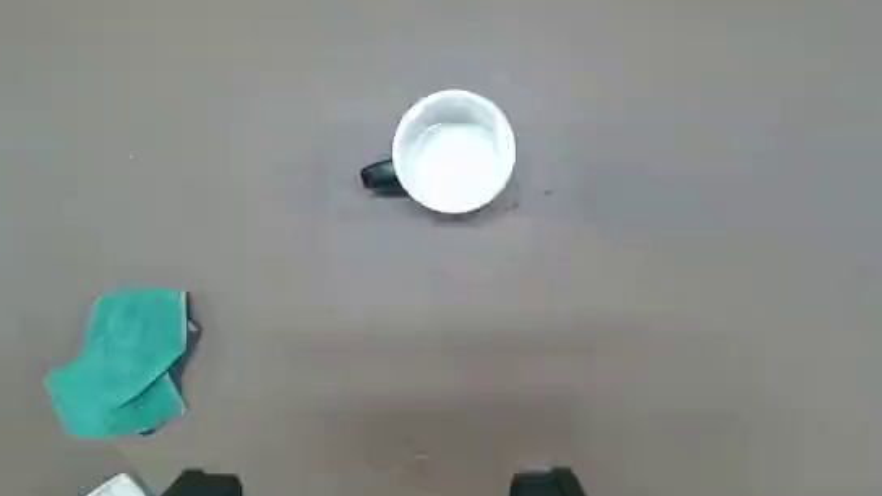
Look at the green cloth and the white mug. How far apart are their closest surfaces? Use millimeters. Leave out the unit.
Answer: 195
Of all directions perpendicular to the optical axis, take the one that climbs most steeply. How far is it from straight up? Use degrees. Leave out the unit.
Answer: 88
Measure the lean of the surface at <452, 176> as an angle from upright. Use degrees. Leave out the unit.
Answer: 89
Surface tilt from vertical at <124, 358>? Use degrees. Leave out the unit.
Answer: 72
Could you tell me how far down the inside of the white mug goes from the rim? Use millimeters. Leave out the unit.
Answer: 78
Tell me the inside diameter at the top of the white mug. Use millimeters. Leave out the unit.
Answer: 85
